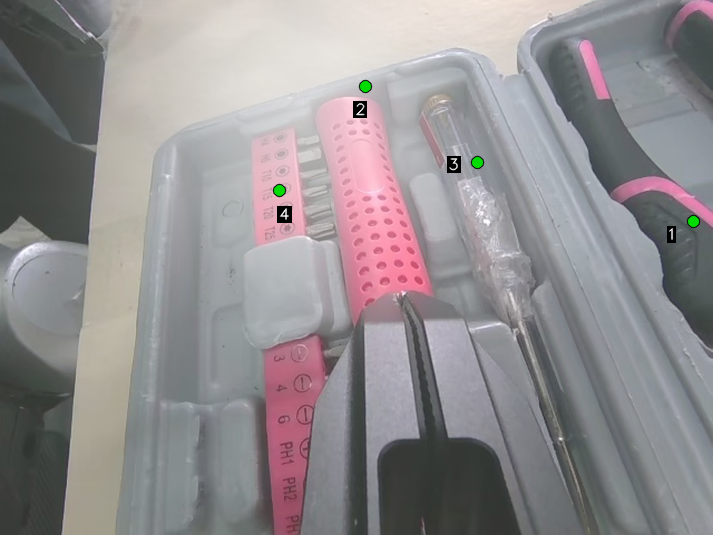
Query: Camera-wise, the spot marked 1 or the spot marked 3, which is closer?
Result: the spot marked 1
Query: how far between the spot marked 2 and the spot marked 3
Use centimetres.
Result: 4.7 centimeters
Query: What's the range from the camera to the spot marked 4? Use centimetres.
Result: 13.7 centimeters
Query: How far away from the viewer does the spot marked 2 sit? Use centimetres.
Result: 14.6 centimeters
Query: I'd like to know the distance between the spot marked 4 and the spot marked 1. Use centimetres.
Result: 11.1 centimeters
